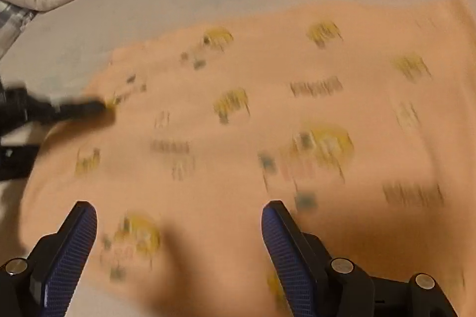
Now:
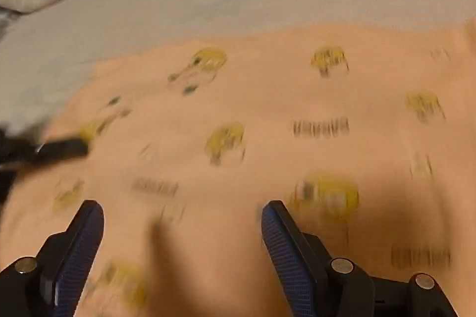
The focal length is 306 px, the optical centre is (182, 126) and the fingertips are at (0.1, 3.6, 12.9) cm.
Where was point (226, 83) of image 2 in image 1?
[232, 57]
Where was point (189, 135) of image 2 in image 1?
[199, 101]
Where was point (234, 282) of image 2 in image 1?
[241, 227]
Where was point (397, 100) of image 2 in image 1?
[386, 63]
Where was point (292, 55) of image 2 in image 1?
[291, 30]
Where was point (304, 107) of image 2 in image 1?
[301, 72]
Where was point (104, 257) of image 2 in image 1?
[119, 212]
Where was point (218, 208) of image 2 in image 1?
[225, 160]
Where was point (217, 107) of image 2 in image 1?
[224, 77]
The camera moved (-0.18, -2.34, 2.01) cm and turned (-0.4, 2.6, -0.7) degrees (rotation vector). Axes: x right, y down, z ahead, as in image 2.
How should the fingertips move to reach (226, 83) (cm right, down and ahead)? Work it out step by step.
In image 1: (232, 57)
Lens distortion: too large to triangulate
Estimated depth ~ 20.1 cm
Right of the camera = (x - centre x) * depth / focal length = (226 - 182) * 20.1 / 306 = 2.9 cm
Down from the camera = (y - centre y) * depth / focal length = (83 - 126) * 20.1 / 306 = -2.8 cm
From the fingertips = (right, down, depth) - fingertips = (2.9, -2.8, 20.1) - (0.1, 3.6, 12.9) = (2.8, -6.4, 7.2) cm
Between the fingers? no
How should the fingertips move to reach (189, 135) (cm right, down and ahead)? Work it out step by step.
In image 1: (199, 101)
Lens distortion: small
With the camera's turn undone = (199, 101) rotated by (0.4, -2.6, 0.7) degrees = (185, 99)
Shift in y = 99 - 135 = -36 px
Pixels from centre = 99 - 126 = -27 px
Depth = (focal length * move down - pixels from centre * move ahead) / shift = (306 * (-2.34) - (-27) * 2.01) / (-36) = (-716.04 - (-54.27)) / (-36) = -661.77 / (-36) = 18.4 cm
Right of the camera = (x - centre x) * depth / focal length = (189 - 182) * 18.4 / 306 = 0.4 cm
Down from the camera = (y - centre y) * depth / focal length = (135 - 126) * 18.4 / 306 = 0.5 cm
From the fingertips = (right, down, depth) - fingertips = (0.4, 0.5, 18.4) - (0.1, 3.6, 12.9) = (0.3, -3.1, 5.5) cm
Between the fingers? no
